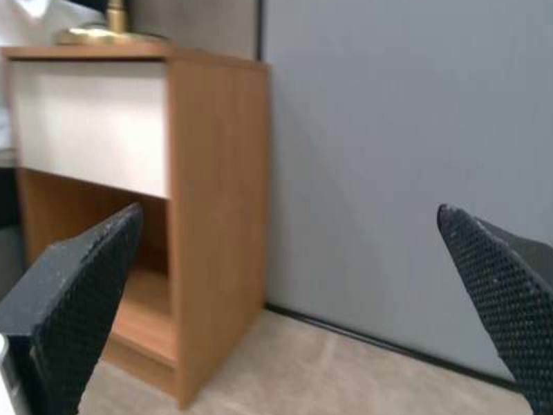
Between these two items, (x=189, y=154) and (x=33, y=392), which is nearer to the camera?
(x=33, y=392)

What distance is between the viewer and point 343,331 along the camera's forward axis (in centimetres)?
76.7

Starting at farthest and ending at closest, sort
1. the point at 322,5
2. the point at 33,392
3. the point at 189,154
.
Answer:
1. the point at 322,5
2. the point at 189,154
3. the point at 33,392

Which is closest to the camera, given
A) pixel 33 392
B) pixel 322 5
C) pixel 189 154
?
pixel 33 392

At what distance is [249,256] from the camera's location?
2.419 feet

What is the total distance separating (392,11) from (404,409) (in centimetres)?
53.3

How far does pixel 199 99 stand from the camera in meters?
0.515

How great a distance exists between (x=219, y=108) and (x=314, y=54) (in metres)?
0.230

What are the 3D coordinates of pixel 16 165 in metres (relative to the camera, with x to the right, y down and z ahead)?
(-0.521, -0.063, 0.644)

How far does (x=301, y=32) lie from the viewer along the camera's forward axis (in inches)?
26.74

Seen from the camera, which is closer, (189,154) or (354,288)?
(189,154)

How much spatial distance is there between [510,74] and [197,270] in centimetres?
57.0

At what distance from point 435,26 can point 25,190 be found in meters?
0.808

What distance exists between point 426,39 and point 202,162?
0.422 m

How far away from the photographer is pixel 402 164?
65.1 centimetres

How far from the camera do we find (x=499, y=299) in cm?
9.4

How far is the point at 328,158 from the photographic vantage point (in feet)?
2.313

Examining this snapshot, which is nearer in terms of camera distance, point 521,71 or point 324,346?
point 521,71

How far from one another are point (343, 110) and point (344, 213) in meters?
0.159

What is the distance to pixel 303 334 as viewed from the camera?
76.6cm

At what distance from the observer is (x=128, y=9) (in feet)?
2.741

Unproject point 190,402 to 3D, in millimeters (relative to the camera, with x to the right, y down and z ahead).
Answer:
(-153, 259, 588)

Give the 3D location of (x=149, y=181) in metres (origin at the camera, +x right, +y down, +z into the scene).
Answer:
(-0.194, -0.030, 0.506)
